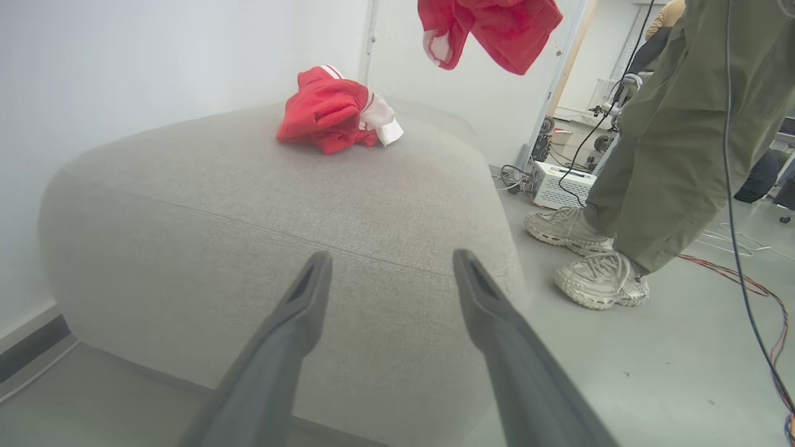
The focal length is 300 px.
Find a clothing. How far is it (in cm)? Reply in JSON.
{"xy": [338, 115], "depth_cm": 33.3}
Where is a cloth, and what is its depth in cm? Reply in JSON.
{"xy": [658, 191], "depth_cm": 65.0}
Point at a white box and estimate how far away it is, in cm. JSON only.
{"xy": [542, 187], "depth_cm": 138.7}
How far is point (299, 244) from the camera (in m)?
0.275
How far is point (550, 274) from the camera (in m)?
0.920
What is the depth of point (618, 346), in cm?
69.8
